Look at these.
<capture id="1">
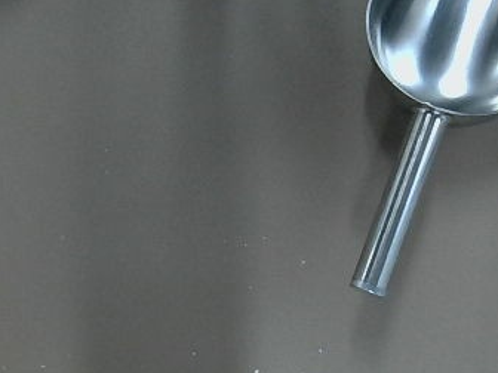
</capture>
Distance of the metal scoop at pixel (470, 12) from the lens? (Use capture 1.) around 36.3 cm
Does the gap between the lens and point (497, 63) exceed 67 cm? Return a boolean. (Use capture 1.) false
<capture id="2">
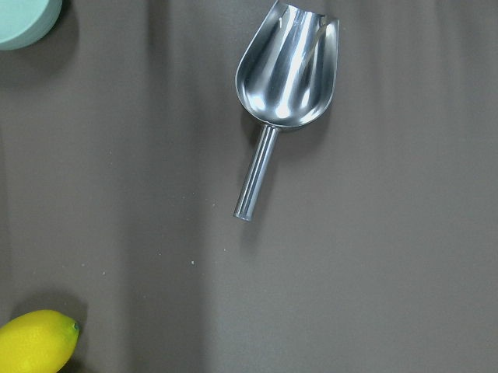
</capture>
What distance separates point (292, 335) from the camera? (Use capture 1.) around 38.0 cm
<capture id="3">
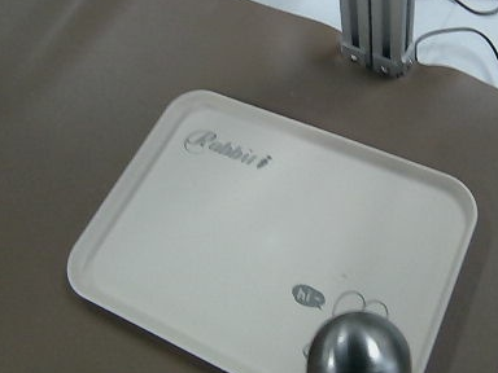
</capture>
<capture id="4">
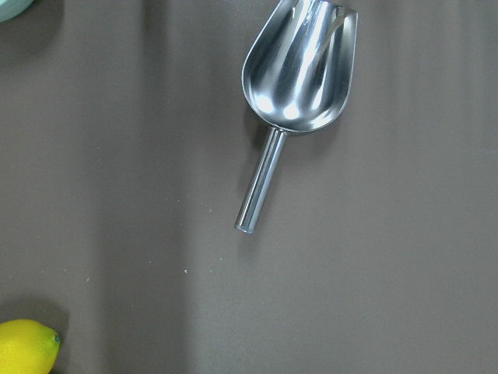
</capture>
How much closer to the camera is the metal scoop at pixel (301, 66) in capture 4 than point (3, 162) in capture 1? 6.3 cm
